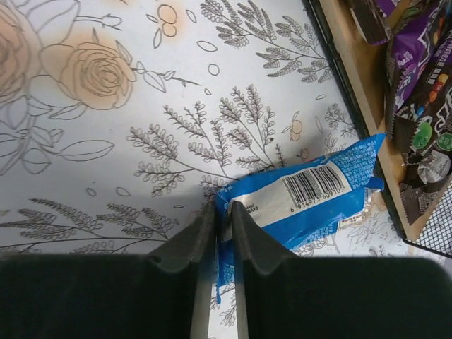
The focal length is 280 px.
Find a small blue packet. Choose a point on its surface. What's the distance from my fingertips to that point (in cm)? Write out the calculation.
Where the fingertips would meet: pixel (223, 208), depth: about 14.9 cm
Small blue packet: pixel (299, 203), depth: about 15.0 cm
Forward = object depth - fingertip depth = 15.0 - 14.9 = 0.1 cm
Right of the fingertips: about 4.1 cm
Down from the fingertips: about -0.3 cm
Total distance = sqrt(forward^2 + right^2 + down^2) = sqrt(0.1^2 + 4.1^2 + (-0.3)^2) = 4.1 cm
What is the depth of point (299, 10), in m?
0.165
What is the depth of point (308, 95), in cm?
18.1
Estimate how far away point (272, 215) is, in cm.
14.6
